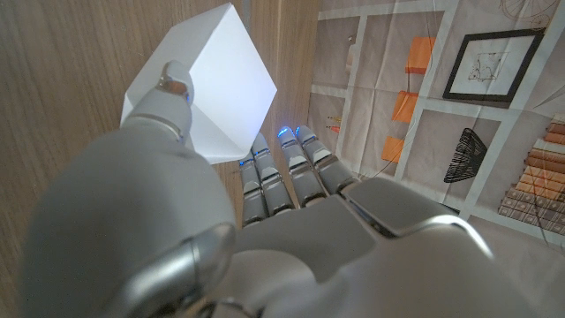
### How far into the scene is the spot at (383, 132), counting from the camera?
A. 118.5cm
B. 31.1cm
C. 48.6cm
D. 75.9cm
C. 48.6cm

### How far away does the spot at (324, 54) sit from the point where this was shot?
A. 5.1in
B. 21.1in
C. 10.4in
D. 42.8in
B. 21.1in

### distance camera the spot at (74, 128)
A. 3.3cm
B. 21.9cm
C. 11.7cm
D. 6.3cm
B. 21.9cm

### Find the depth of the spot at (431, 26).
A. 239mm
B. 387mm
B. 387mm

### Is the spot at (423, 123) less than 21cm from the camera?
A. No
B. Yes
A. No

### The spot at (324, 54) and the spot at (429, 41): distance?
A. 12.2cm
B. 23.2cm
B. 23.2cm

